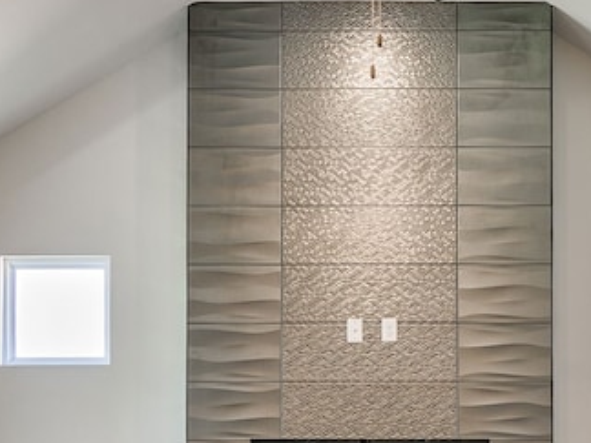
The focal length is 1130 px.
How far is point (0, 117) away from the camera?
5606 mm

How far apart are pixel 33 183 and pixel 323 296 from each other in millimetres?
1604

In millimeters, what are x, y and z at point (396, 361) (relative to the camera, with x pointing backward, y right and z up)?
(-5363, 483, -670)

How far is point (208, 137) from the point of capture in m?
5.56

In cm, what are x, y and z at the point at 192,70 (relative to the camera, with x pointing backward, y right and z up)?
(-560, -50, 73)

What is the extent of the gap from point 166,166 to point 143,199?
0.20m

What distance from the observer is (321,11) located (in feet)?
18.4

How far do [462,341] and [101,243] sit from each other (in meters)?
1.88

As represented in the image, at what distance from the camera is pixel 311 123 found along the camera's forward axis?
5534mm

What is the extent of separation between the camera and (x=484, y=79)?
5.52 metres

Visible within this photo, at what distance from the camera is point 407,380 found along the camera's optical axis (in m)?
5.35

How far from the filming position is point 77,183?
5.82 m

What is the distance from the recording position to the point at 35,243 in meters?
5.80

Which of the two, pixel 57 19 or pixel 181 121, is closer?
pixel 57 19

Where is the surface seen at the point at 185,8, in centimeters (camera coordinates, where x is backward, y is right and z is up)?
(-563, -53, 103)

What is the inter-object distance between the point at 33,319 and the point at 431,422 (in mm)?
2096

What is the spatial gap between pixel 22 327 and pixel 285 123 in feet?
5.63

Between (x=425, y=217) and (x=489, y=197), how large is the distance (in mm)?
324

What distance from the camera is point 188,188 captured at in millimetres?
5539
